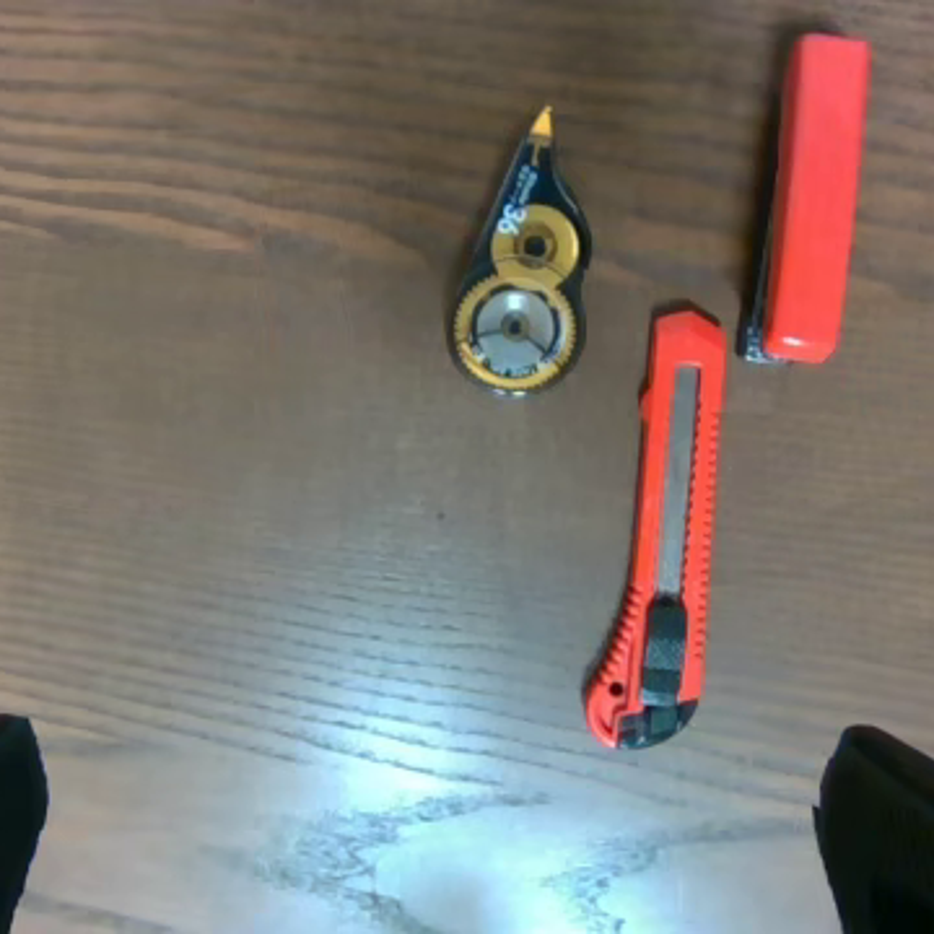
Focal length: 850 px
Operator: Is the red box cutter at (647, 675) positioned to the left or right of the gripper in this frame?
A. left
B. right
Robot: B
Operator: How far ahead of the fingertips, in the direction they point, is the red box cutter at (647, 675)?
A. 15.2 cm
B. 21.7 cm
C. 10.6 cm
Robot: A
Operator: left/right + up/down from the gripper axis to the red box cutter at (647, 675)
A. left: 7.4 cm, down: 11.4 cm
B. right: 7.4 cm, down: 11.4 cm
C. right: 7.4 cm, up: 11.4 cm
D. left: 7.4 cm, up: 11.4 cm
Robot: B
